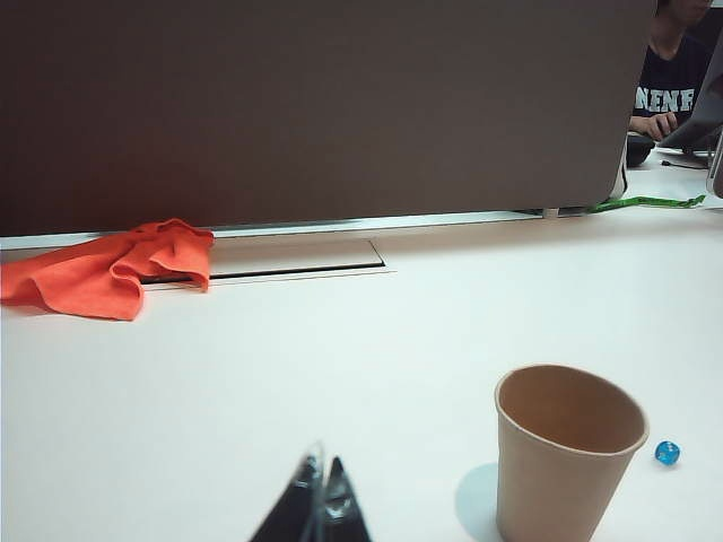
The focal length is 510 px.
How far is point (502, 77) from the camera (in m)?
0.720
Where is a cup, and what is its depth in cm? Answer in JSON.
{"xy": [565, 457], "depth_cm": 24.6}
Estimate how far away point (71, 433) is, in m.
0.377
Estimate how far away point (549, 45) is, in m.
0.717
